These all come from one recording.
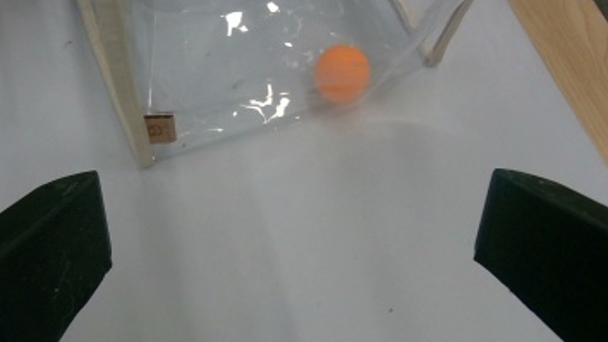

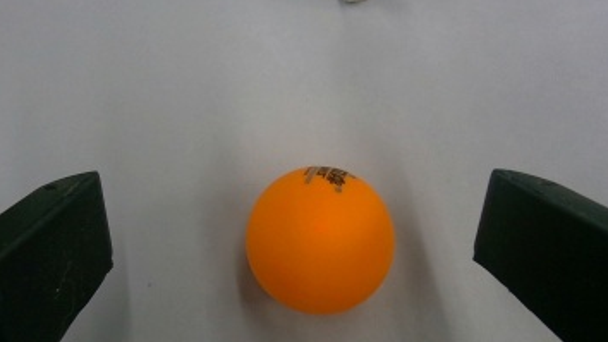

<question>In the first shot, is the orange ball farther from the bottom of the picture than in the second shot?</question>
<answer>yes</answer>
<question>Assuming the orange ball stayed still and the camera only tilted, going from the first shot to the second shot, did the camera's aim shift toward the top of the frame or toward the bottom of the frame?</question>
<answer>toward the top of the frame</answer>
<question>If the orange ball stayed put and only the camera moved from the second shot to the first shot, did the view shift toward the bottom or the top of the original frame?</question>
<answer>the bottom</answer>
